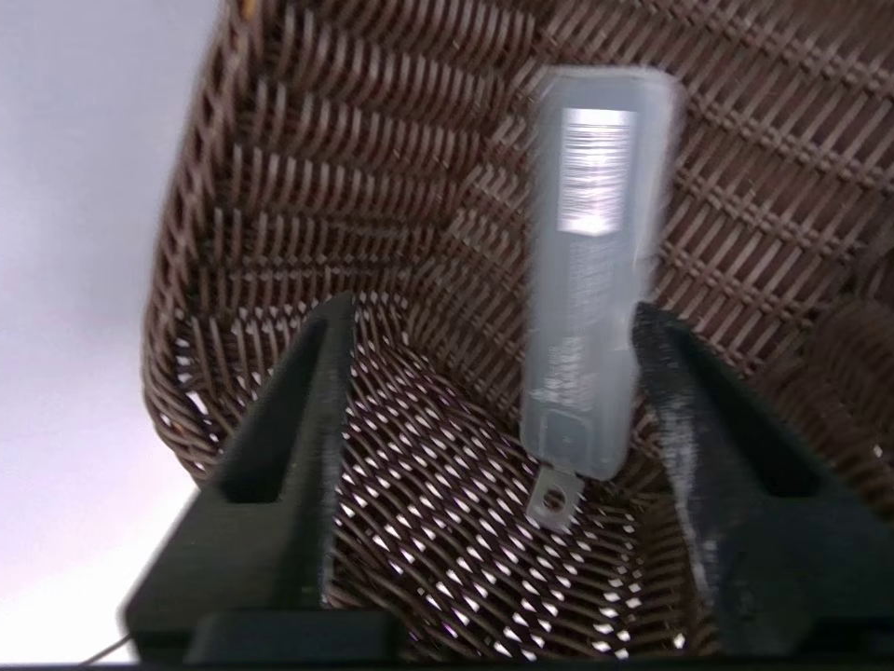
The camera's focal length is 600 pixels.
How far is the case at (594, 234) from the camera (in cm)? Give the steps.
True size: about 14.8 cm
Edge pixels: (563, 530), (613, 68)
Size in pixels = sqrt((613 - 563)^2 + (530 - 68)^2) = 465 px
Depth = focal length * true size / size in pixels = 600 * 14.8 / 465 = 19.1 cm
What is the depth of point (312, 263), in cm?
21.2
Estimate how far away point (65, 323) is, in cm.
18.3
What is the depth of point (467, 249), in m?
0.232
